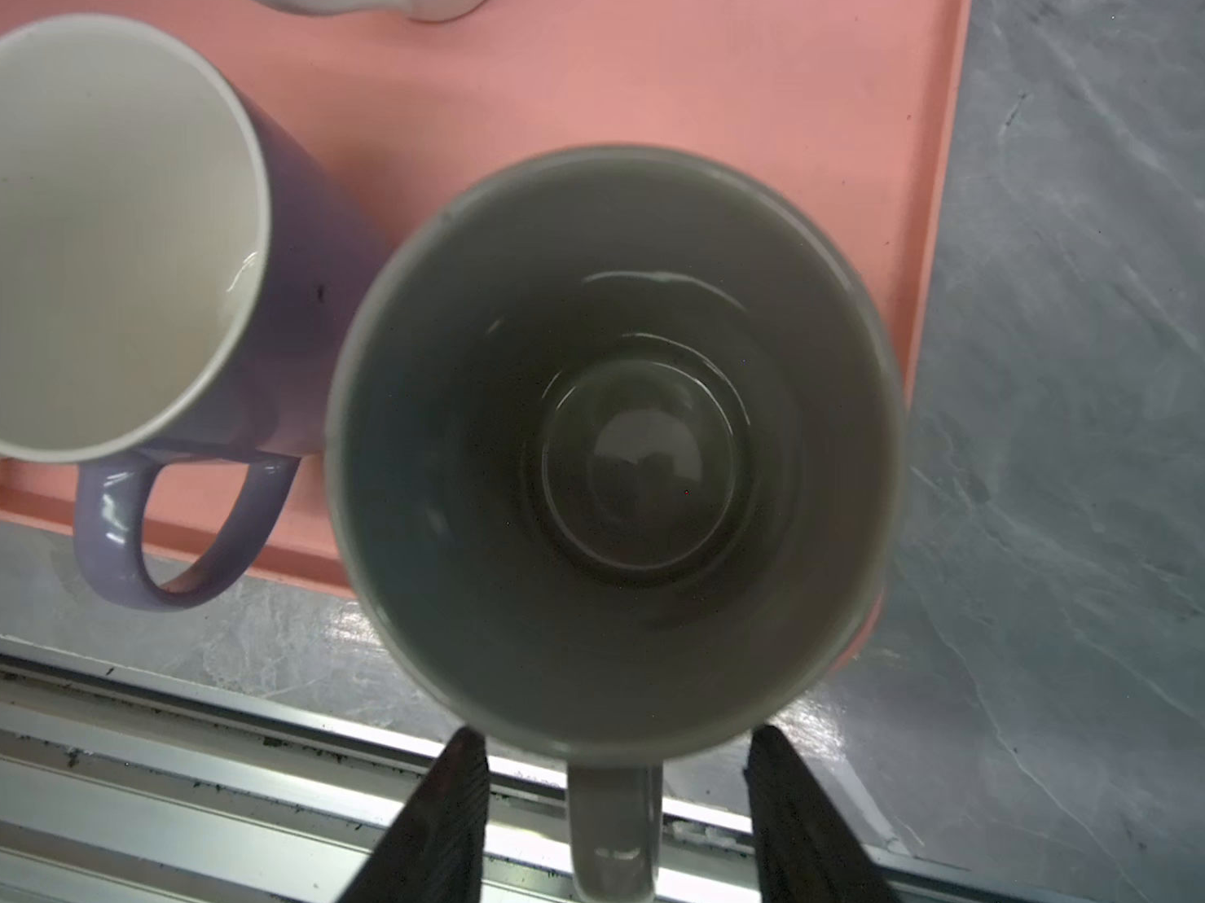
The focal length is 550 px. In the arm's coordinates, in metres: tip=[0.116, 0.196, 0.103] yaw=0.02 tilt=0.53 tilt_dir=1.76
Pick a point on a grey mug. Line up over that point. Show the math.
Grey mug: at (616, 468)
Spot straight below the gripper: (621, 754)
Error right in the image ≈ -0.008 m
Error up in the image ≈ 0.046 m
Image right, in the arm's axes = (cos(yaw), sin(yaw)) = (cos(0.02), sin(0.02)) = (1.000, 0.020)
Image up, in the arm's axes = (-sin(yaw), cos(yaw)) = (-0.020, 1.000)
Move = error right × image right + error up × image up = -0.008 × (1.000, 0.020) + 0.046 × (-0.020, 1.000) = (-0.009, 0.046) m
Goal = tip + move = (0.116, 0.196) + (-0.009, 0.046) = (0.107, 0.242) m
Distance to move = √((-0.009)² + 0.046²) = 0.047 m
Already lined up (within 0.02 m)? 0.047 ≥ 0.02, so no
